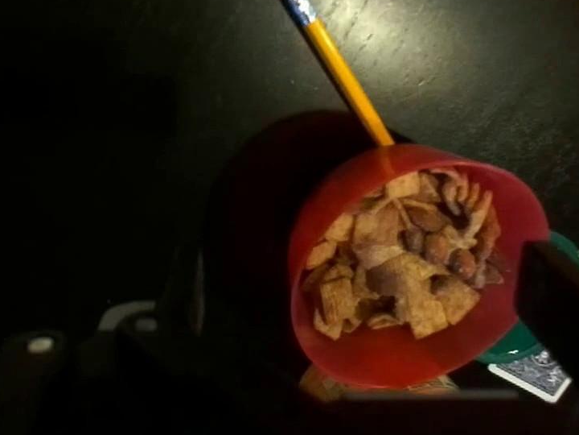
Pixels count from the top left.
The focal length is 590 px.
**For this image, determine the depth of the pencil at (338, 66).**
It's 25.4cm away.

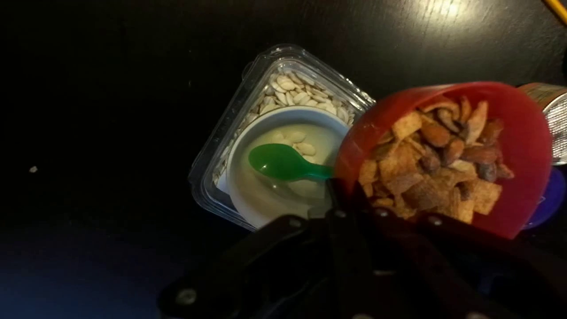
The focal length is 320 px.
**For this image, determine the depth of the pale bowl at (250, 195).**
It's 29.5cm away.

